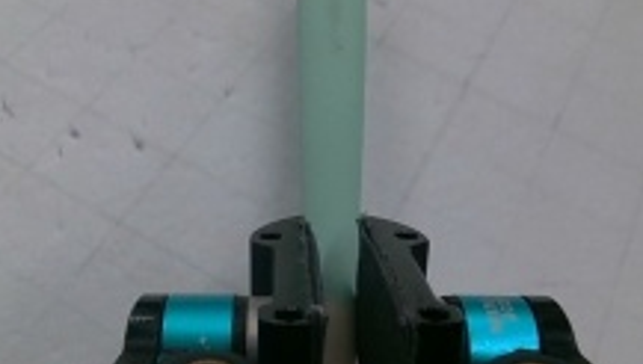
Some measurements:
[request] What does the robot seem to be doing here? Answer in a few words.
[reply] Gripping a long object
[request] I need to know: is the mint-green spatula handle at (333,81) nearer the camera than pixel (280,335) is?
[reply] nope
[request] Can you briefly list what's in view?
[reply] Gripper, pale green bar, whitish surface
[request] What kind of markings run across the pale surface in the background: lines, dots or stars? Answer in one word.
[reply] Lines
